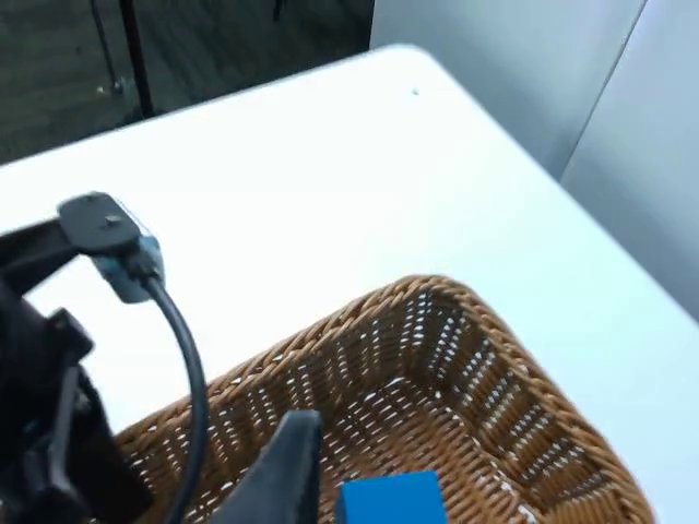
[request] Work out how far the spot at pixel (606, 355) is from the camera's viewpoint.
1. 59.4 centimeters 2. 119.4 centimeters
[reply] 1. 59.4 centimeters
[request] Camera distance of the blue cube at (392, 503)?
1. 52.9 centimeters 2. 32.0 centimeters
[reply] 2. 32.0 centimeters
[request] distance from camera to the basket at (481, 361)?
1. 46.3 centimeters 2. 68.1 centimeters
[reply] 1. 46.3 centimeters
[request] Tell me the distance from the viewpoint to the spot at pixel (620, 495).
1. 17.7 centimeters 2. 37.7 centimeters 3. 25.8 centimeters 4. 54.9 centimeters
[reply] 2. 37.7 centimeters
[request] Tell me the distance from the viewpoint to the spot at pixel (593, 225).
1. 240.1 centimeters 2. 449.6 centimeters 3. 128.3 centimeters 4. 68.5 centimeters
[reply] 4. 68.5 centimeters
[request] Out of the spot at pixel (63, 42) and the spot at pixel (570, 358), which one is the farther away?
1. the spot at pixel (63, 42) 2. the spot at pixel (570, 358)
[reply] 1. the spot at pixel (63, 42)
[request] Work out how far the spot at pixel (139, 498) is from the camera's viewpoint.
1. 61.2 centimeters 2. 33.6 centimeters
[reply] 2. 33.6 centimeters
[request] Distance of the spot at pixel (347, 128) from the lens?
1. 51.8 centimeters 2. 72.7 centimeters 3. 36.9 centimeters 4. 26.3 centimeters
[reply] 2. 72.7 centimeters
